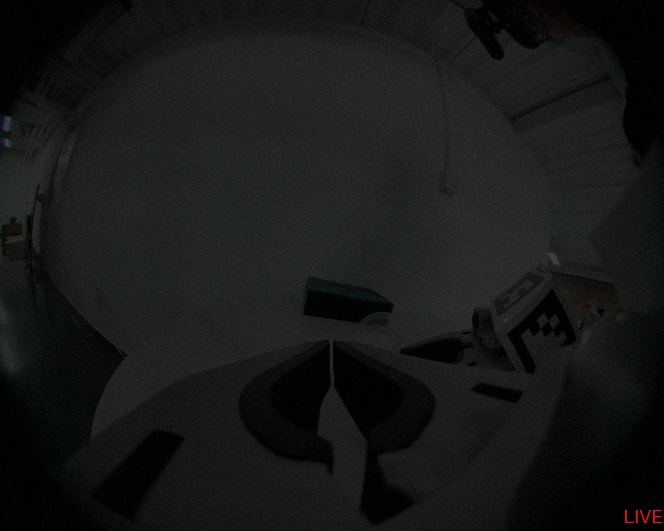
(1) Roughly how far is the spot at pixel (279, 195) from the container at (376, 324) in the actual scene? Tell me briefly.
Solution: About 19.1 inches apart.
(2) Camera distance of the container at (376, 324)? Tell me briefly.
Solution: Somewhere near 16.1 inches.
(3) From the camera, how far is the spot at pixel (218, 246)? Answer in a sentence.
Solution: I'd estimate 17.7 inches.
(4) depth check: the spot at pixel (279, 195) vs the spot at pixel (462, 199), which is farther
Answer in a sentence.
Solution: The spot at pixel (462, 199) is the more distant one.
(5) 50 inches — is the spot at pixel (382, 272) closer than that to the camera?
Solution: yes
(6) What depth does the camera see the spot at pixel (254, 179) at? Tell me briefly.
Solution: Somewhere near 17.3 inches.
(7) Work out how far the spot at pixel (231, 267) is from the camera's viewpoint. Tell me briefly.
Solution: 18.3 inches.
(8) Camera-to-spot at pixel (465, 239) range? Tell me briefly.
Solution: Around 23.4 inches.
